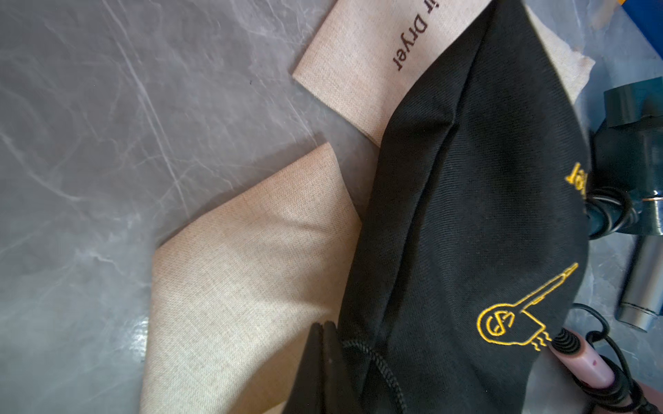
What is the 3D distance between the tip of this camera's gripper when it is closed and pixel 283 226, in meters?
0.065

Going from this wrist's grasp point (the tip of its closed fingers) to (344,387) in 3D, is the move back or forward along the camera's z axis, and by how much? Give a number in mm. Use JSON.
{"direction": "back", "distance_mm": 33}

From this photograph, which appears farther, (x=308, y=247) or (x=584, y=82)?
(x=584, y=82)

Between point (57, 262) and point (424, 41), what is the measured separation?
279 mm

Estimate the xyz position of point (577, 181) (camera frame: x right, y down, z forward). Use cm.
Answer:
(12.8, -1.0, 11.8)

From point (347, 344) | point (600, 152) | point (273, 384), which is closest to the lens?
point (347, 344)

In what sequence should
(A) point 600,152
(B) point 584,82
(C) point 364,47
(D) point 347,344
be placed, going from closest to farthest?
(D) point 347,344
(C) point 364,47
(B) point 584,82
(A) point 600,152

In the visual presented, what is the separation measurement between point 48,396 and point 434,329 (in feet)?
0.681

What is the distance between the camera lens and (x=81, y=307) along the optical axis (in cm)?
12.6

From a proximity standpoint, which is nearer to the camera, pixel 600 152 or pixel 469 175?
pixel 469 175

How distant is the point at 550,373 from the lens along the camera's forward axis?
27.6cm

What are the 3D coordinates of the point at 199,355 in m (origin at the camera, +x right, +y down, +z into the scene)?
(-0.071, 0.082, 0.132)

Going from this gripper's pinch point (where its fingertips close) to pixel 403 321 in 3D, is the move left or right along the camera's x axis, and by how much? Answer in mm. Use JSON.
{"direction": "right", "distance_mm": 39}

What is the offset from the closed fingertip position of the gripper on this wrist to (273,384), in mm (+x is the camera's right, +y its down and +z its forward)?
(-34, 62, 58)

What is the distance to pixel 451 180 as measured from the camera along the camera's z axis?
0.124 meters

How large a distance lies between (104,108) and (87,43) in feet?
0.104

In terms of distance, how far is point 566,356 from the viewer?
0.248 metres

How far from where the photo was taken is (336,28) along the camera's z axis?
16.6 cm

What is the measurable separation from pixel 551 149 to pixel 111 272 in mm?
238

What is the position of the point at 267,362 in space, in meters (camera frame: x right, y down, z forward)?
(-0.037, 0.098, 0.152)

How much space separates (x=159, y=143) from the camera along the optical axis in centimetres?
13.6

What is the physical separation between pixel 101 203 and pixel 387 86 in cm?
19.9

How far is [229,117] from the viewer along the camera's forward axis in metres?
0.148

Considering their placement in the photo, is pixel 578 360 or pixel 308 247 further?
pixel 578 360

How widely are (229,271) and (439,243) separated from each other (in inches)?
4.66

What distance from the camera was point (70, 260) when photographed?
0.124 m

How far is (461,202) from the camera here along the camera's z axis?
0.127 m
